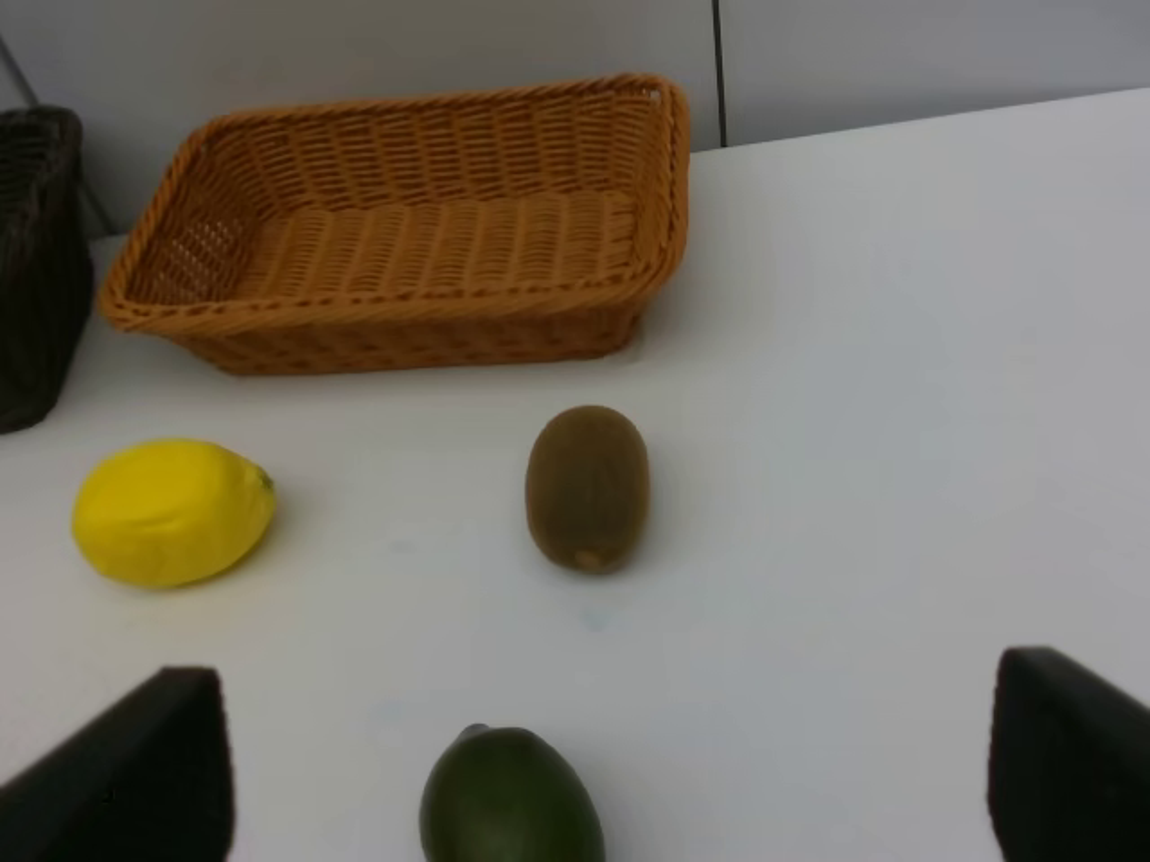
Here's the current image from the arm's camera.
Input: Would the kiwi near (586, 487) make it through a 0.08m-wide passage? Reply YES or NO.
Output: YES
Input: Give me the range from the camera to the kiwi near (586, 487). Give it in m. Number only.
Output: 0.444
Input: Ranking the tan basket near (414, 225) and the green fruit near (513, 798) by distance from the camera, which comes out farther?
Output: tan basket
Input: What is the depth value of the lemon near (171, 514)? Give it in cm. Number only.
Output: 45.0
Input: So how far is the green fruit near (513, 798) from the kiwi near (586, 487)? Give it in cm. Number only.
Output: 13.9
